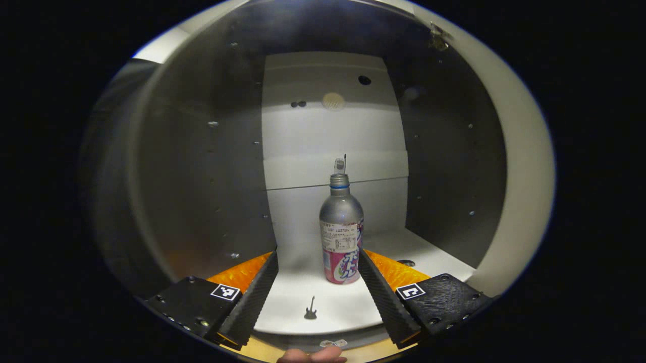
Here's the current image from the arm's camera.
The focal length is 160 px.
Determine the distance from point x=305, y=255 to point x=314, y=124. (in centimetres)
About 32.6 centimetres.
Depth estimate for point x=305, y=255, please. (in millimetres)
About 309 millimetres.
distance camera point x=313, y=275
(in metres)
About 0.240 metres.
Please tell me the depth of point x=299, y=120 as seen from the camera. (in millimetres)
About 334 millimetres.
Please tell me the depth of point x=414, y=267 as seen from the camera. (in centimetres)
About 21.3 centimetres.
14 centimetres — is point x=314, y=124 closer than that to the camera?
No.
